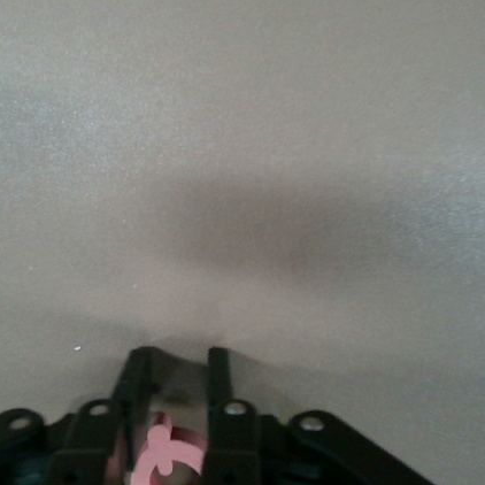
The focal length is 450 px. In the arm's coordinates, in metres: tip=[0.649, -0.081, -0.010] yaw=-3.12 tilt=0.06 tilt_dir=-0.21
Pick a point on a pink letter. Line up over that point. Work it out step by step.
Pink letter: at (168, 459)
Spot straight below the gripper: (175, 392)
Error right in the image ~ -0.001 m
Error up in the image ~ -0.019 m
Image right, in the arm's axes = (cos(yaw), sin(yaw)) = (cos(-3.12), sin(-3.12)) = (-1.000, -0.022)
Image up, in the arm's axes = (-sin(yaw), cos(yaw)) = (0.022, -1.000)
Move = error right * image right + error up * image up = -0.001 * (-1.000, -0.022) + (-0.019) * (0.022, -1.000) = (0.001, 0.019) m
Target = tip + move = (0.649, -0.081) + (0.001, 0.019) = (0.650, -0.062) m
Distance to move = sqrt(0.001**2 + 0.019**2) = 0.019 m
Already lined up (within 0.02 m)? 0.019 < 0.02, so yes
